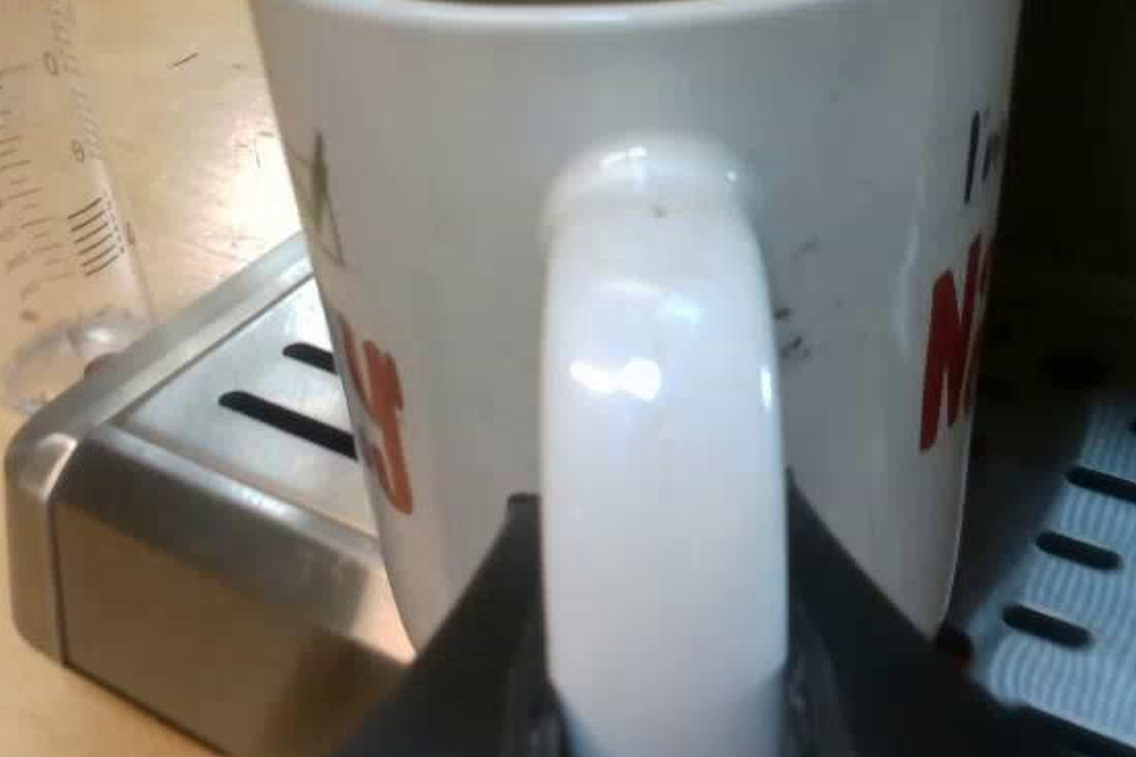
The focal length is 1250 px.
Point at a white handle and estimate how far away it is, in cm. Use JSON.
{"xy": [663, 481], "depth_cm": 8.1}
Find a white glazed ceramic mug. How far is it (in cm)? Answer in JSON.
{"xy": [696, 44], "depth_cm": 10.4}
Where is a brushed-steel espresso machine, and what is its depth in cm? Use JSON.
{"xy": [1114, 612], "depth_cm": 17.5}
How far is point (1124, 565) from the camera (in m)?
0.181
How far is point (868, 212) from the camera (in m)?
0.120
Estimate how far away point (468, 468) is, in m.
0.134
